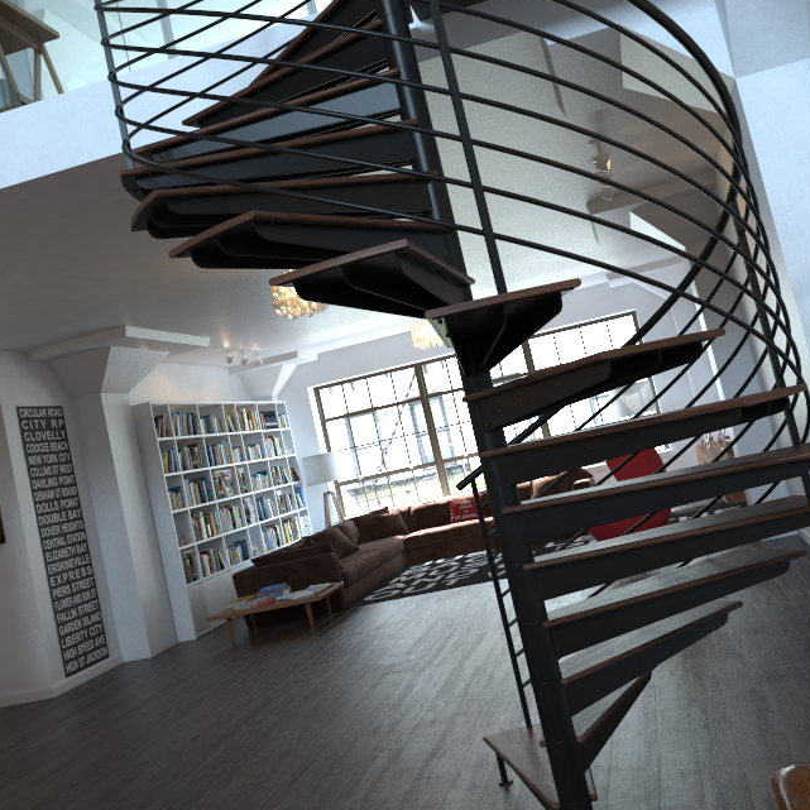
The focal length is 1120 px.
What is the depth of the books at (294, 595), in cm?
1036.8
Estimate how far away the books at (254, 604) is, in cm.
1046.5
